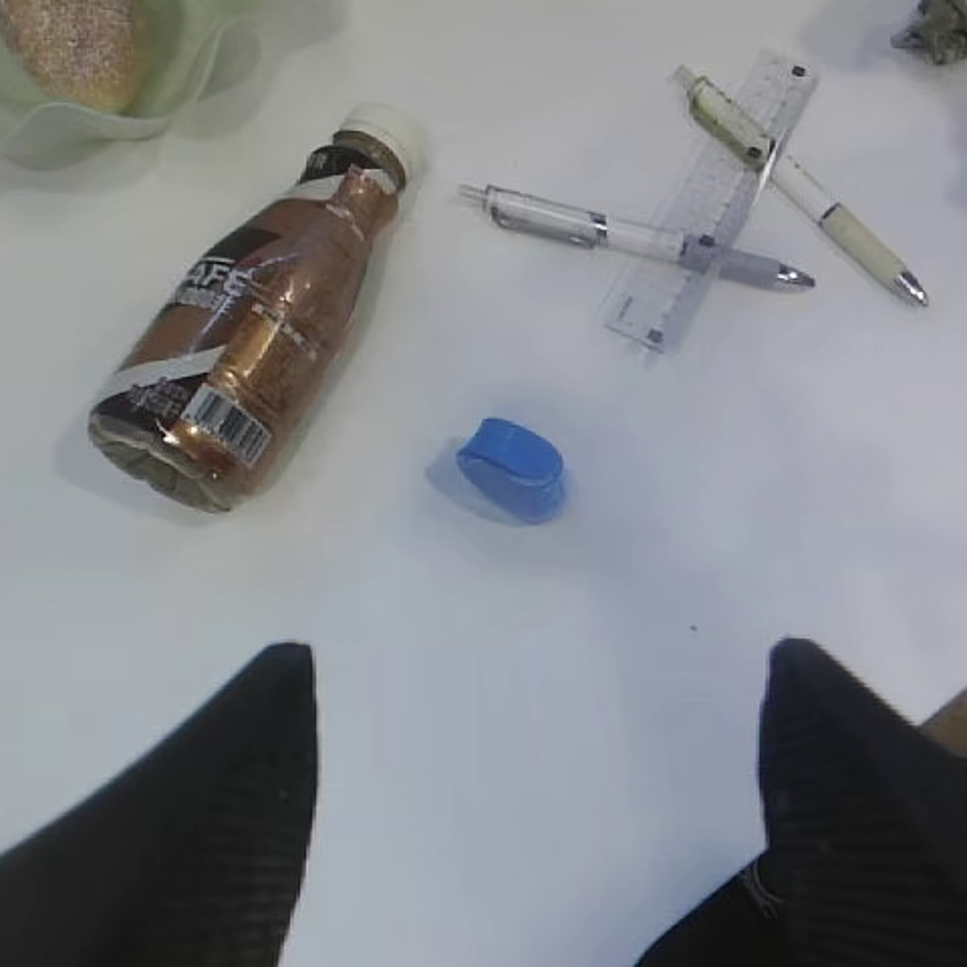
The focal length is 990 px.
The estimated width of the bottle is 5.4 centimeters.
The camera sees the bottle at a depth of 31.0 centimeters.
